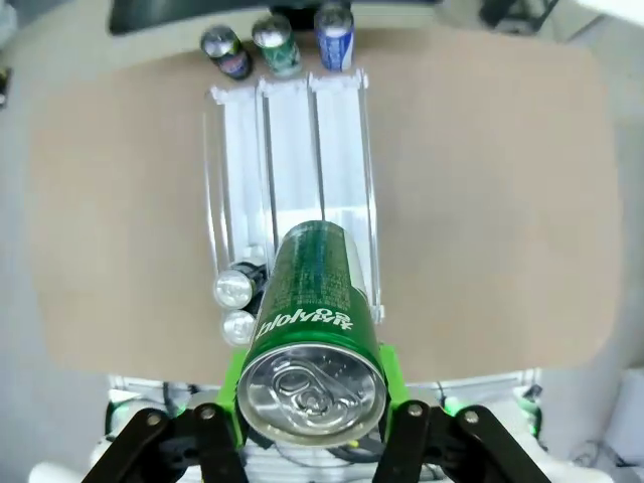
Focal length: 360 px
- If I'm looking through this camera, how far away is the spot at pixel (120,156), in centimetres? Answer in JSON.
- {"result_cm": 57.3}
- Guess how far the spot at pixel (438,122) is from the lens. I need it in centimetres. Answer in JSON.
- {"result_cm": 53.0}
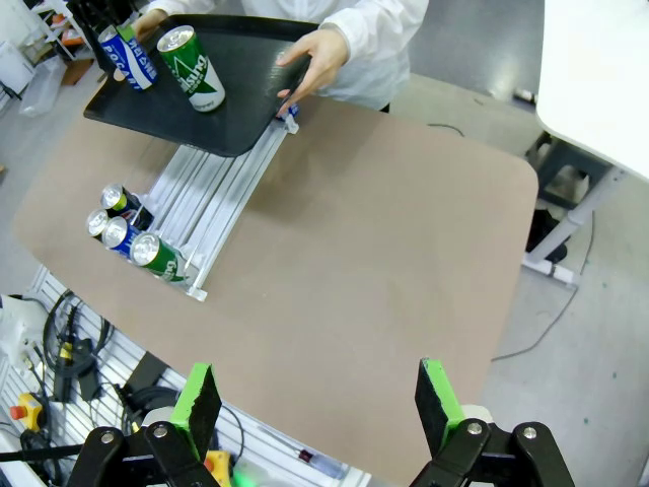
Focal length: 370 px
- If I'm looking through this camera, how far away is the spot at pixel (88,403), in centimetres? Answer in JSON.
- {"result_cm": 71.5}
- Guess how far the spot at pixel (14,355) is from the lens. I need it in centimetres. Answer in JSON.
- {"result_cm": 68.6}
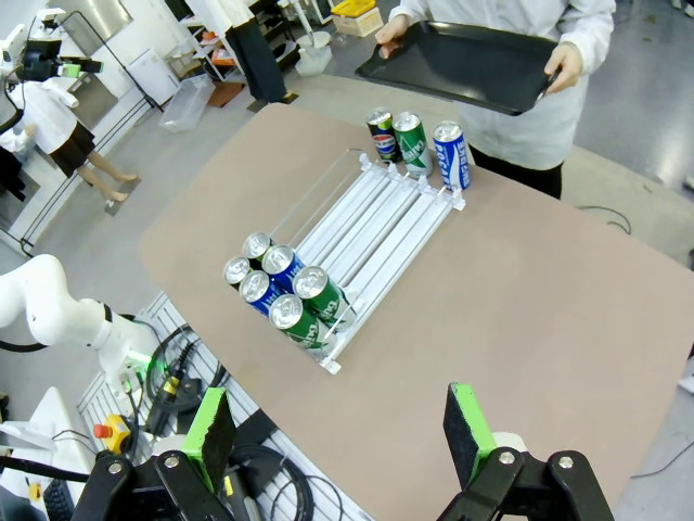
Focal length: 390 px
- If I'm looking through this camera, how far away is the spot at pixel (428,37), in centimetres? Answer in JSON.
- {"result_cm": 74.5}
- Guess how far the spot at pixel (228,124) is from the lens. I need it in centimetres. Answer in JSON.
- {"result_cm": 280.6}
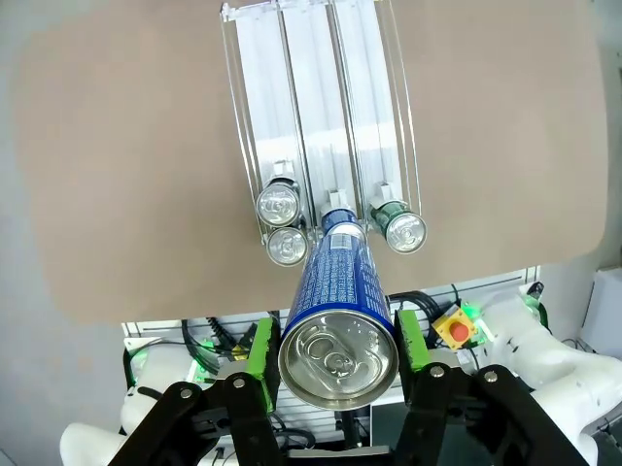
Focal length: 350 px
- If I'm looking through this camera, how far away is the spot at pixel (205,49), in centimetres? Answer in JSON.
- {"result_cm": 47.4}
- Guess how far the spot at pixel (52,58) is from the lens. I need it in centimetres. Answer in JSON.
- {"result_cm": 45.9}
